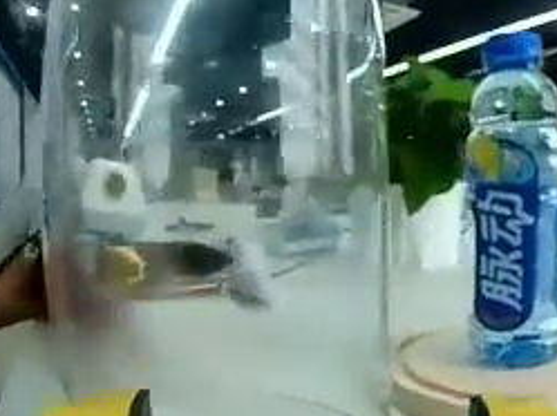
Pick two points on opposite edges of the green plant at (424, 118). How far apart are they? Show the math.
Real size ≈ 21.0 cm
Opposite edges: (410, 211), (433, 65)
Apparent size = √((433 − 410)² + (211 − 65)²) = 148 px
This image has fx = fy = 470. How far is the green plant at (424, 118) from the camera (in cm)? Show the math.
Depth = focal length × real size ÷ apparent size = 470 × 21.0 ÷ 148 = 66.7 cm
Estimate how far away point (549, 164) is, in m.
0.25
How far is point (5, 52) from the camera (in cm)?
420.7
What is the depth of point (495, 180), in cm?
26.1
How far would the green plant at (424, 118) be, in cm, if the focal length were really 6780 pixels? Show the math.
Depth = focal length × real size ÷ apparent size = 6780 × 21.0 ÷ 148 = 962.0 cm
